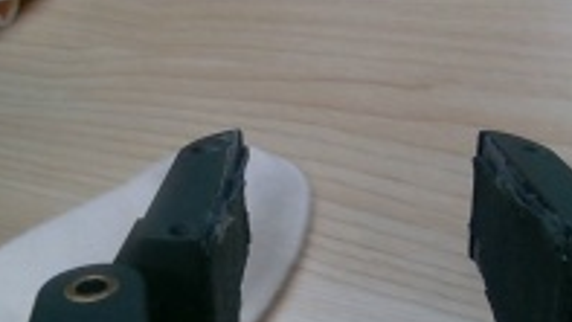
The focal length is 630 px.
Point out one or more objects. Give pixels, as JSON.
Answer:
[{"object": "sock", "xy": [30, 271]}]

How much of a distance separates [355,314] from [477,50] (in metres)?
0.11

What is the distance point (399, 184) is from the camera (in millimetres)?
202

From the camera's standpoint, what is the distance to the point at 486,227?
0.10 m

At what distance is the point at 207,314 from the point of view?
7.3cm

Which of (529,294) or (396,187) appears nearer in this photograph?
(529,294)

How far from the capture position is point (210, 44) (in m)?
0.27

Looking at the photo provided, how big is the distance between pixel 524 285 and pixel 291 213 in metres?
0.13

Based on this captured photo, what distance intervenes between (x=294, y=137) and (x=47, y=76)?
0.419ft

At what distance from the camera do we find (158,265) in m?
0.07

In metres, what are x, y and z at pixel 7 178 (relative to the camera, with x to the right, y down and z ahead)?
(-0.108, 0.007, 0.249)

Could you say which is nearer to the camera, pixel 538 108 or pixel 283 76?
pixel 538 108

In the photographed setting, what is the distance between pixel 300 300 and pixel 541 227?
0.382ft

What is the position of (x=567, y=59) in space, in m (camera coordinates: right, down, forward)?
(0.100, -0.036, 0.218)

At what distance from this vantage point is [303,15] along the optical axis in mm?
269

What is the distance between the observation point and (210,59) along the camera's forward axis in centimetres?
26.5

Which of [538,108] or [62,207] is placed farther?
[62,207]

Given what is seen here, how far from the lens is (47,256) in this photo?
0.693 ft
